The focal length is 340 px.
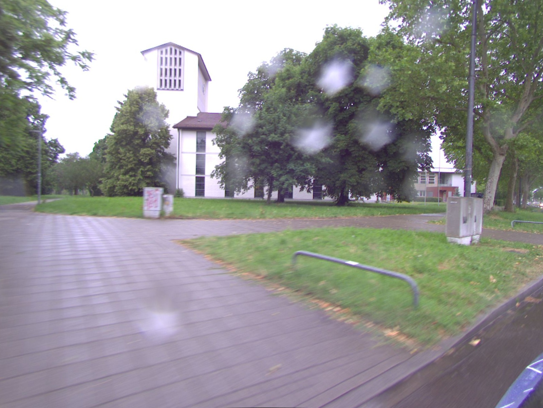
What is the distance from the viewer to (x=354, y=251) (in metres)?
6.96

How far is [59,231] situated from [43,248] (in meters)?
1.89

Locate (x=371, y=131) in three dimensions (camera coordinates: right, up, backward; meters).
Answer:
(7.10, 4.98, -23.95)

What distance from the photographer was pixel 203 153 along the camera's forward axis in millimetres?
46408

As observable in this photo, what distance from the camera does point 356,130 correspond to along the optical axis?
23.6 m

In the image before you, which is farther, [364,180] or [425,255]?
[364,180]

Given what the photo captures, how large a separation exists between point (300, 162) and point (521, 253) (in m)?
13.0

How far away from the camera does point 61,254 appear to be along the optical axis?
5.64 m

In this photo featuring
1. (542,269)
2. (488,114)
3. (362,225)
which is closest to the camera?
(542,269)

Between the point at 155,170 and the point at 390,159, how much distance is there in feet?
107

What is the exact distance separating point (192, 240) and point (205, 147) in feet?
132

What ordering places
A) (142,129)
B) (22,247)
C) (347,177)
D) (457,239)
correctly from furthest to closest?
(142,129) > (347,177) > (457,239) > (22,247)

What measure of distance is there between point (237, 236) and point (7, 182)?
5155 cm

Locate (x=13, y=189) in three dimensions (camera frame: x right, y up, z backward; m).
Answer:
(-38.84, 2.15, -50.27)

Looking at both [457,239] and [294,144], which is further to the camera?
[294,144]

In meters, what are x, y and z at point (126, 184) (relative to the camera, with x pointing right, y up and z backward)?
(-18.91, 2.48, -43.78)

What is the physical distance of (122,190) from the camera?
43837 millimetres

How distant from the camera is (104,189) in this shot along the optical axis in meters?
44.7

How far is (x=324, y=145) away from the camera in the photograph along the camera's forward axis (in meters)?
24.0

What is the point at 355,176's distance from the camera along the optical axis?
80.0 feet

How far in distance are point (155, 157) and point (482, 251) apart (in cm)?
4376

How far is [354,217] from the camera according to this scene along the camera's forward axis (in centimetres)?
1584

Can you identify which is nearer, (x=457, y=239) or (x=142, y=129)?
(x=457, y=239)
